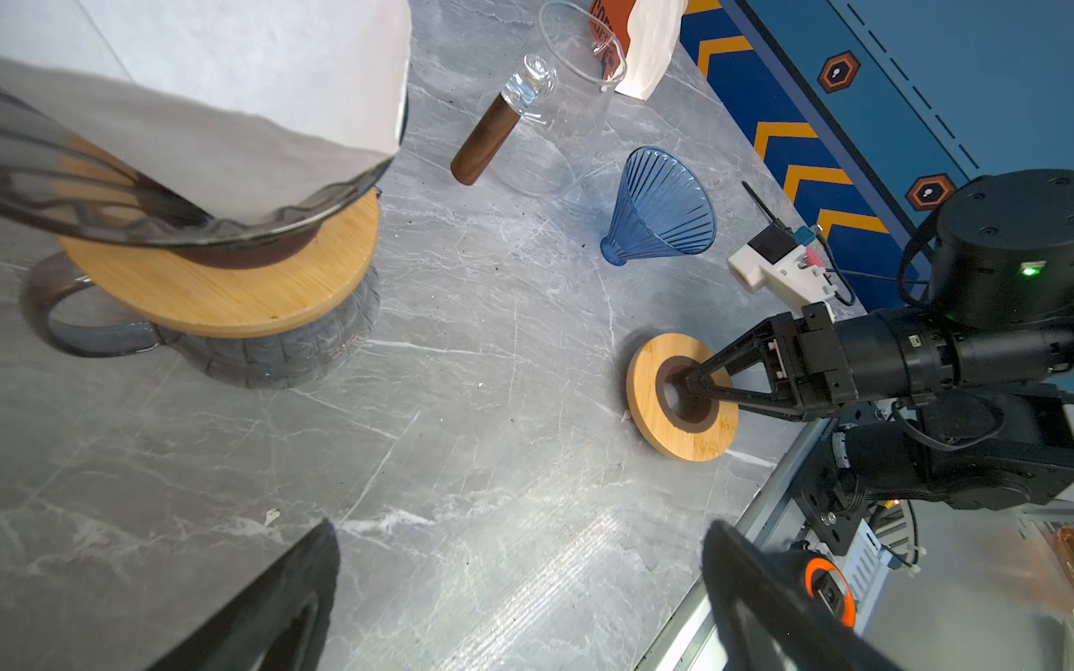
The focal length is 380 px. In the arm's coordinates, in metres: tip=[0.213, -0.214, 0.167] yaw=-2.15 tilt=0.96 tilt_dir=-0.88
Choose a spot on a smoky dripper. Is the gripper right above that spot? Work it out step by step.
Smoky dripper: pixel (116, 192)
Spot straight below the gripper: (416, 528)
Error right in the image ≈ -0.100 m
Error up in the image ≈ 0.069 m
Image right, in the arm's axes = (cos(yaw), sin(yaw)) = (cos(-2.15), sin(-2.15)) = (-0.547, -0.837)
Image up, in the arm's axes = (-sin(yaw), cos(yaw)) = (0.837, -0.547)
Move = error right * image right + error up * image up = -0.100 * (-0.547, -0.837) + 0.069 * (0.837, -0.547) = (0.112, 0.046) m
New position = tip + move = (0.213, -0.214) + (0.112, 0.046) = (0.325, -0.168) m
Distance to move = sqrt(0.112^2 + 0.046^2) = 0.121 m
Lined up (within 0.02 m)? 0.121 >= 0.02, so no
